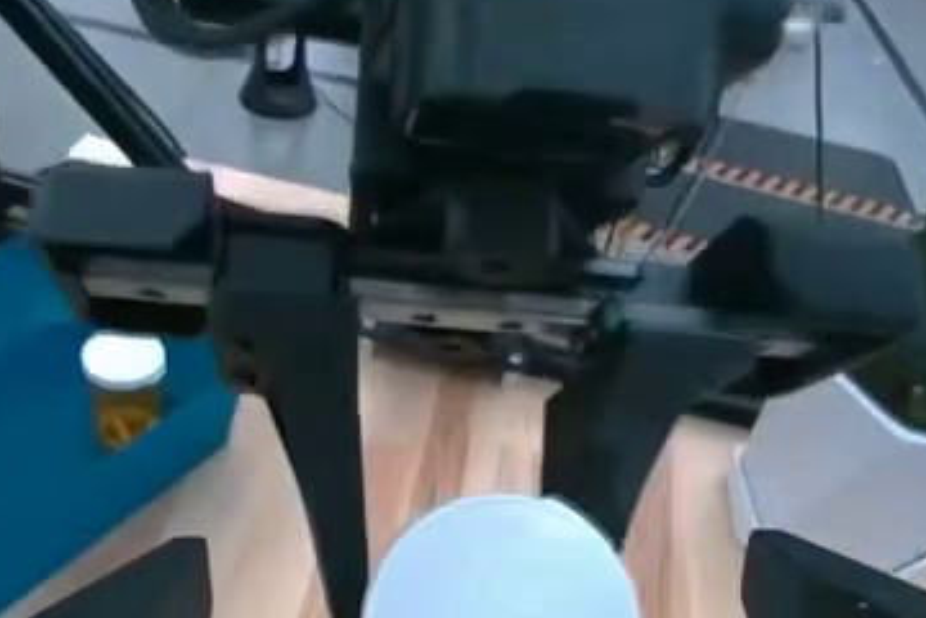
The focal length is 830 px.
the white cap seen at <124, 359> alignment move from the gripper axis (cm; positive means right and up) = (-16.1, -7.5)
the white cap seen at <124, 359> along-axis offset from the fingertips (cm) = 36.1
